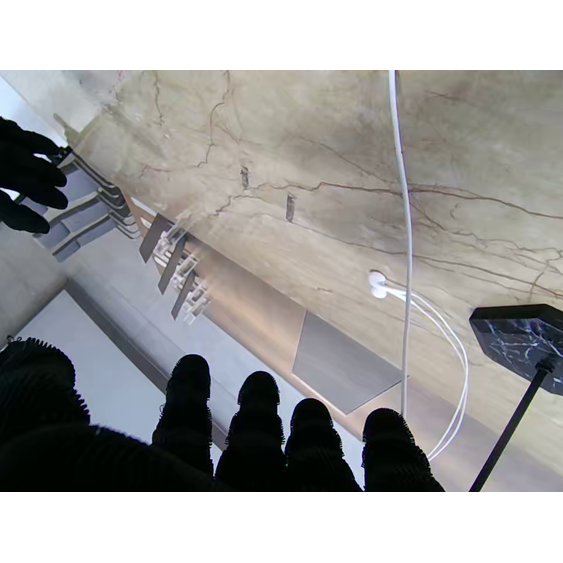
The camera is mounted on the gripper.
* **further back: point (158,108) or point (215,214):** Point (215,214).
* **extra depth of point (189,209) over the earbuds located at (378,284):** 0.260 metres.
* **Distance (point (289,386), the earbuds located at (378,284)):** 0.363 metres.
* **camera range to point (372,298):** 0.356 metres.
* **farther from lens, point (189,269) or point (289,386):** Point (189,269).
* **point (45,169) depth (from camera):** 0.295 metres.
